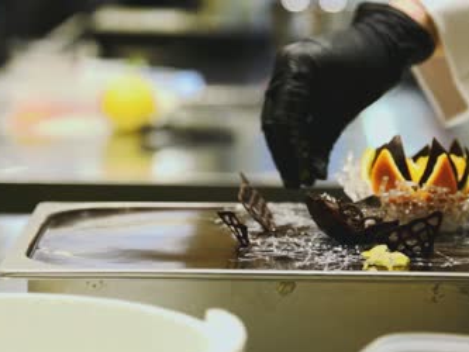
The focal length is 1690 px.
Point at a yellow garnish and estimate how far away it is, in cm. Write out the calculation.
Pixel: (383, 259)
Edges: (361, 254), (409, 261)
Apparent size = sqrt((409 - 361)^2 + (261 - 254)^2) = 49 px
Real size: about 3.9 cm
Distance = focal length * real size / apparent size = 1690 * 3.9 / 49 = 134.5 cm
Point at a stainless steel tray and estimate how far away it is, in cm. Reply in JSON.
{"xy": [223, 249], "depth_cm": 142.8}
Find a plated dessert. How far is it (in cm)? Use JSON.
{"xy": [383, 216], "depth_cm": 147.9}
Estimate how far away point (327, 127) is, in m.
1.618
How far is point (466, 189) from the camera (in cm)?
154.0
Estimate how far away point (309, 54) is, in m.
1.568
